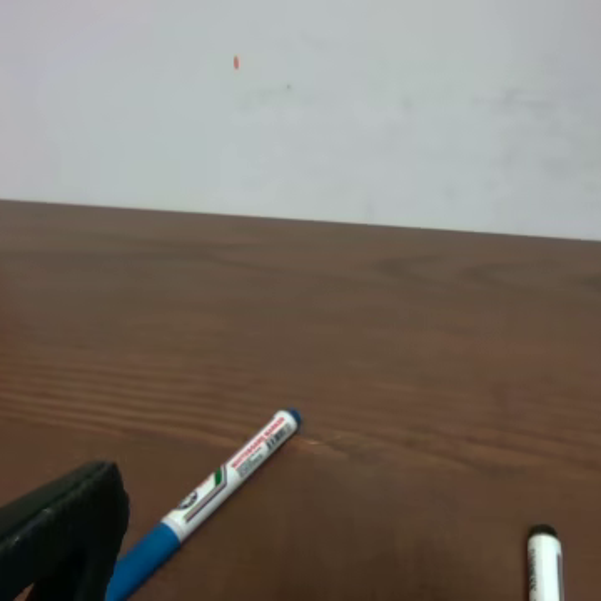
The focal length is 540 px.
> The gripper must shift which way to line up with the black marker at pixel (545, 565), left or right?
Right
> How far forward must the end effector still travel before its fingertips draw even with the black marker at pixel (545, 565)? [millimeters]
100mm
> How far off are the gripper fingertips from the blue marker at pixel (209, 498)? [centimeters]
21.4cm
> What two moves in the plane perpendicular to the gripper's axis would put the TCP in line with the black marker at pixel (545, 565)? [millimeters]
Right 80mm, down 147mm
